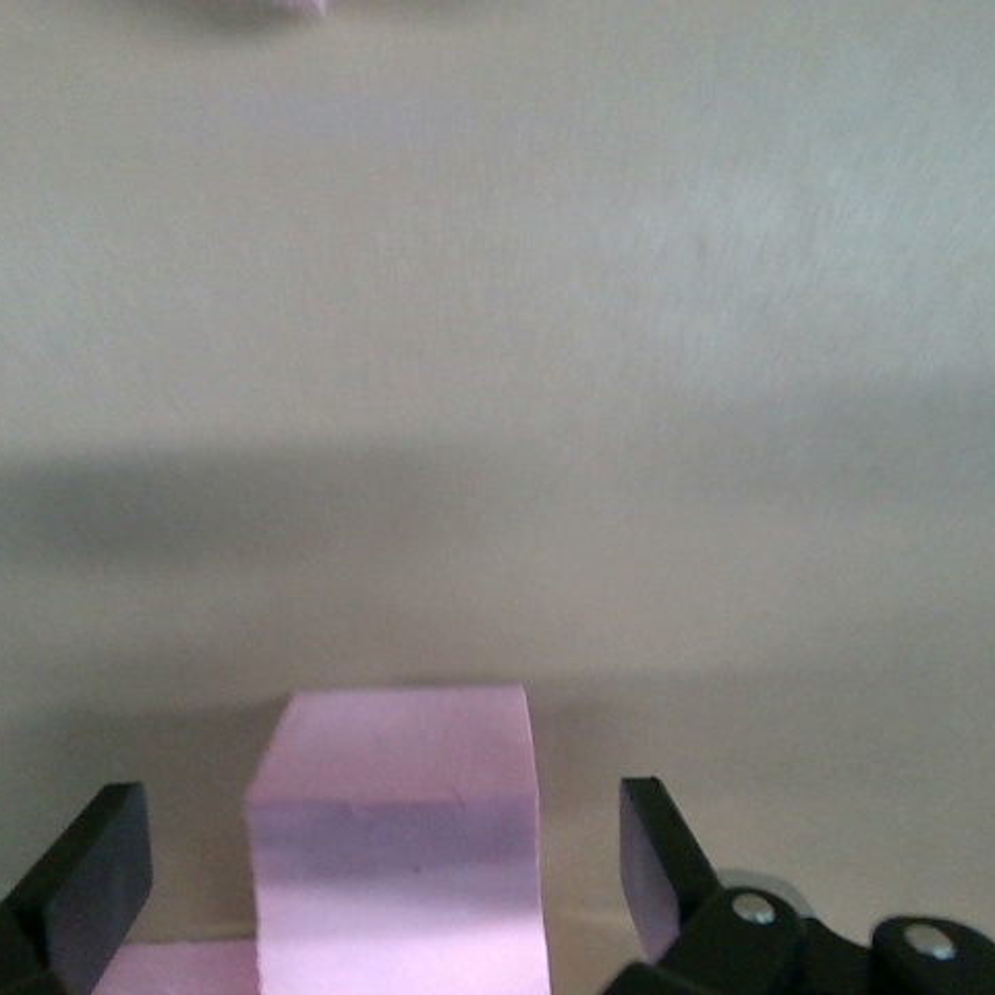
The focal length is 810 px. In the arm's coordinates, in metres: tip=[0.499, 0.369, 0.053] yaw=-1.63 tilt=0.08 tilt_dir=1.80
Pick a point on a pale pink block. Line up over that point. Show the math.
Pale pink block: at (390, 799)
Going straight down, the gripper lands at: (387, 792)
Gap right in the image ≈ 0.001 m
Gap up in the image ≈ 0.001 m
Image right, in the arm's axes = (cos(yaw), sin(yaw)) = (cos(-1.63), sin(-1.63)) = (-0.059, -0.998)
Image up, in the arm's axes = (-sin(yaw), cos(yaw)) = (0.998, -0.059)
Move = gap right × image right + gap up × image up = 0.001 × (-0.059, -0.998) + 0.001 × (0.998, -0.059) = (0.001, -0.001) m
Target = tip + move = (0.499, 0.369) + (0.001, -0.001) = (0.500, 0.368) m
Distance to move = √(0.001² + (-0.001)²) = 0.001 m
Lined up before the move (within 0.02 m)? 0.001 < 0.02, so yes
